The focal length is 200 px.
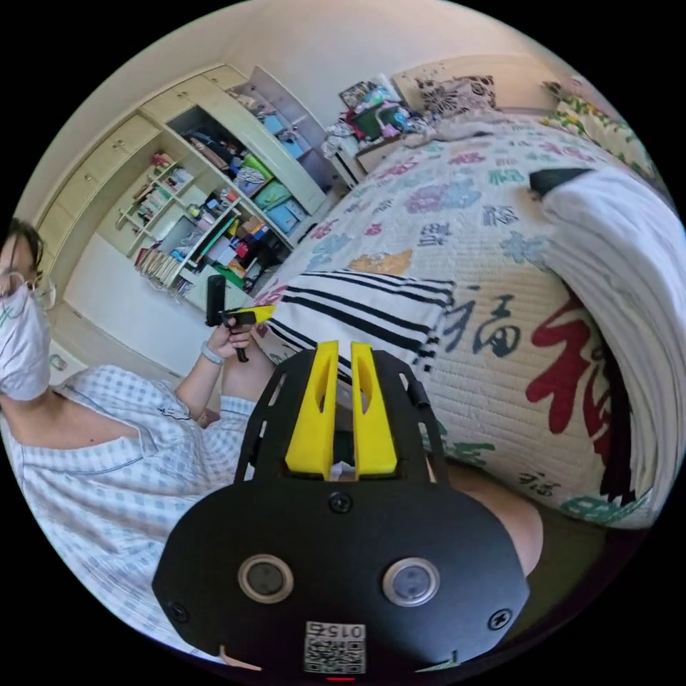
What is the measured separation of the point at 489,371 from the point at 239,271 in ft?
8.003

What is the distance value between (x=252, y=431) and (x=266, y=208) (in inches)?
97.27

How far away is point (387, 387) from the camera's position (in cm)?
8.5

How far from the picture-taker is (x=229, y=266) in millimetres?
1915

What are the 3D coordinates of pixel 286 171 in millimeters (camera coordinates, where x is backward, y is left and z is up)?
(-1696, 620, 1952)

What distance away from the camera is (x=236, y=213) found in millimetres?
1631

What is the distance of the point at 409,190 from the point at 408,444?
61.8cm

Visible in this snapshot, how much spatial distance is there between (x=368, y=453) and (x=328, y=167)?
10.158 ft

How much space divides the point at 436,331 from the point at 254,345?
48.3 centimetres

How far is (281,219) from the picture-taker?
6.566 ft

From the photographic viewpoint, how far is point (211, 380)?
442 millimetres

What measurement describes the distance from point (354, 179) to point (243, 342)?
2.101m

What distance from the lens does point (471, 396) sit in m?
0.176

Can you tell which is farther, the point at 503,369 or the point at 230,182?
the point at 230,182

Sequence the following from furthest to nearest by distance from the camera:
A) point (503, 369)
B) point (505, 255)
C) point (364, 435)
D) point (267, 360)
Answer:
1. point (267, 360)
2. point (505, 255)
3. point (503, 369)
4. point (364, 435)

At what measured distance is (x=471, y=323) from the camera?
0.661 feet

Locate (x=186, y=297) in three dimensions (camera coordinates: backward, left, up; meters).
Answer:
(-1.523, 1.459, 0.460)

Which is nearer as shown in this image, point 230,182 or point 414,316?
point 414,316

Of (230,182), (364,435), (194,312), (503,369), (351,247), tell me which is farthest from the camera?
(194,312)

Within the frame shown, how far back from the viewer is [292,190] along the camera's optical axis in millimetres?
1831

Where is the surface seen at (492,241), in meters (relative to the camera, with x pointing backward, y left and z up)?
(-0.227, -0.225, 0.157)

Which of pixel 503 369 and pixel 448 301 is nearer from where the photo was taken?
pixel 503 369

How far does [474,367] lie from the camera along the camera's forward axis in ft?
0.592
